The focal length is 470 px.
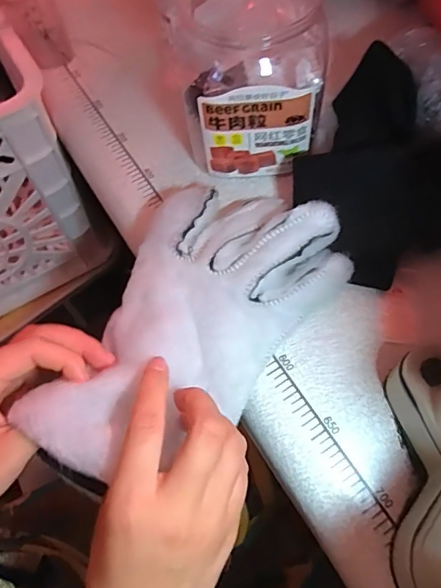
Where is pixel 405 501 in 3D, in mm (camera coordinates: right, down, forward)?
(112, 125, 287)

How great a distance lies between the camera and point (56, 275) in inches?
23.75

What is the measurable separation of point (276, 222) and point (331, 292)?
6.2 cm

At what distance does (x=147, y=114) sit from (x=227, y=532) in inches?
13.86

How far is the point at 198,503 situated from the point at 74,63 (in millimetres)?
429

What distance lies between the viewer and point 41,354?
0.888 ft

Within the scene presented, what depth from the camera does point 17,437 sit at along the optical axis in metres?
0.265

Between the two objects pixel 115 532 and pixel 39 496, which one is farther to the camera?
pixel 39 496

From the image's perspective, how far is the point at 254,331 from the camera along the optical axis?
1.052ft

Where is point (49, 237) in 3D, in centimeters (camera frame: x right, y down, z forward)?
(-20.1, -6.7, 55.9)

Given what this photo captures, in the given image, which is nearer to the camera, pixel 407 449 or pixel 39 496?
pixel 407 449

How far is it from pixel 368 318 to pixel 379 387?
0.162ft

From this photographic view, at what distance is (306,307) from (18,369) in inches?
7.39

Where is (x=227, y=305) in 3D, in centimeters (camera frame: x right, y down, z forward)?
(0.5, 0.7, 32.2)

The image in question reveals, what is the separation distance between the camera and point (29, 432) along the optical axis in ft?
0.839

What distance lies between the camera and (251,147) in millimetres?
358

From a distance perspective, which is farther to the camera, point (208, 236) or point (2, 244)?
point (2, 244)

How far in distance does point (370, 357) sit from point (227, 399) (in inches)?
4.12

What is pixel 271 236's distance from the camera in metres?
0.326

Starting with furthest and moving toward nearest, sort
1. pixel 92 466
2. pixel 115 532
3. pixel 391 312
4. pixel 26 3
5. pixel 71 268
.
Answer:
pixel 71 268
pixel 26 3
pixel 391 312
pixel 92 466
pixel 115 532

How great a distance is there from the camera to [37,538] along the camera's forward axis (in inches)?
17.39

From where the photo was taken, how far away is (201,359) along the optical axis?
12.14 inches

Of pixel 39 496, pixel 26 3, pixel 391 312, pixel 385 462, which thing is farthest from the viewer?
pixel 39 496
